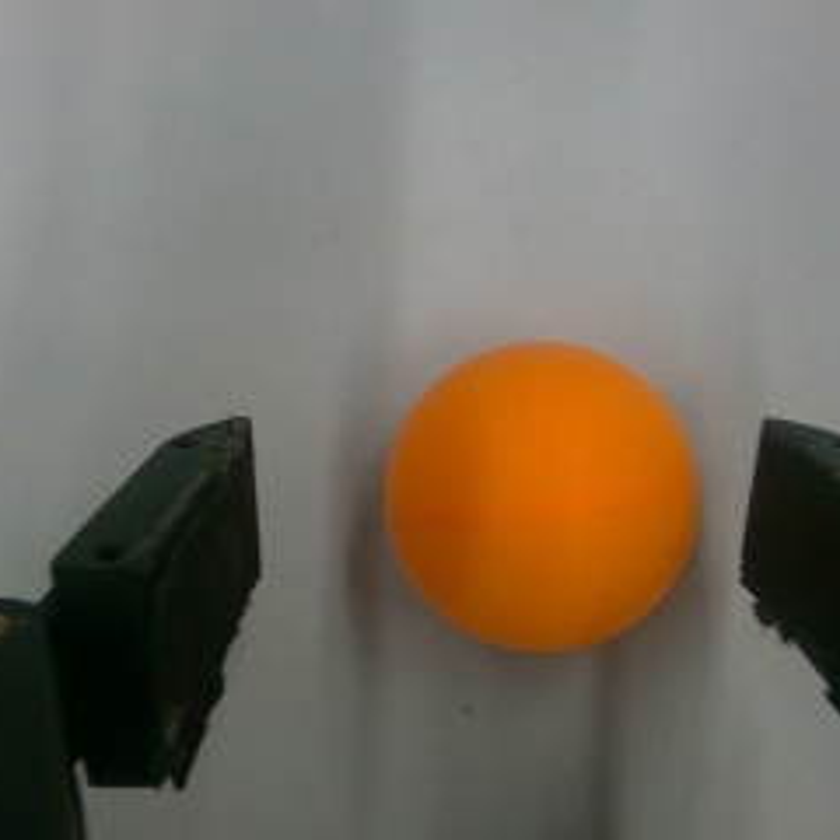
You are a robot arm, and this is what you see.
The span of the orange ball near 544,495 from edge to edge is 0.04 m.
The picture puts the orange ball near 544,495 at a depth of 0.09 m.
